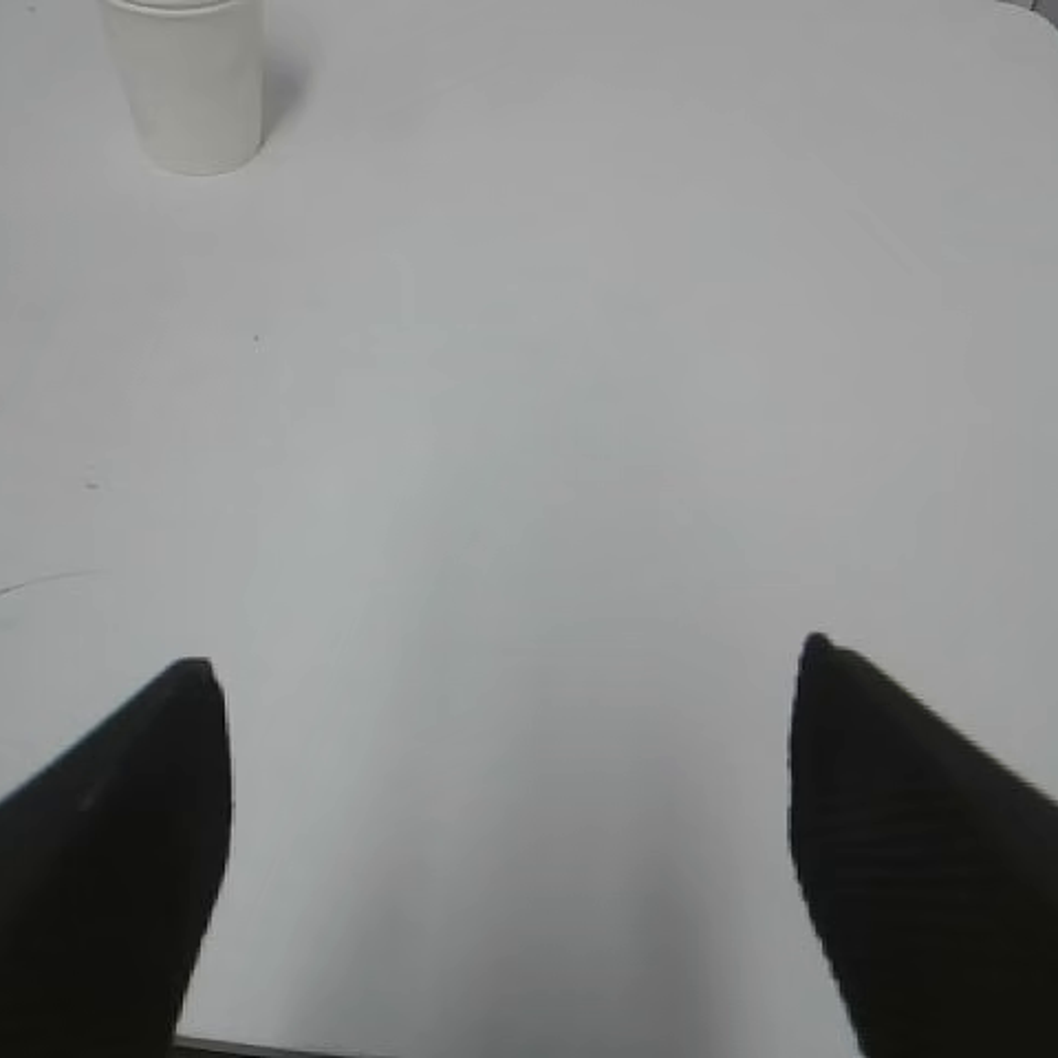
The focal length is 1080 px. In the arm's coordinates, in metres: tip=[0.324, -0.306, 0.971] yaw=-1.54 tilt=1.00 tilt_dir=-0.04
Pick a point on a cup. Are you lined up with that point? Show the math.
Cup: pixel (190, 82)
Going straight down, the gripper lands at: (419, 996)
Gap right in the image ~ -0.103 m
Gap up in the image ~ 0.333 m
Image right, in the arm's axes = (cos(yaw), sin(yaw)) = (cos(-1.54), sin(-1.54)) = (0.031, -1.000)
Image up, in the arm's axes = (-sin(yaw), cos(yaw)) = (1.000, 0.031)
Move = gap right * image right + gap up * image up = -0.103 * (0.031, -1.000) + 0.333 * (1.000, 0.031) = (0.330, 0.113) m
New position = tip + move = (0.324, -0.306) + (0.330, 0.113) = (0.654, -0.193) m
Distance to move = sqrt(0.330**2 + 0.113**2) = 0.349 m
Lined up (within 0.02 m)? 0.349 >= 0.02, so no
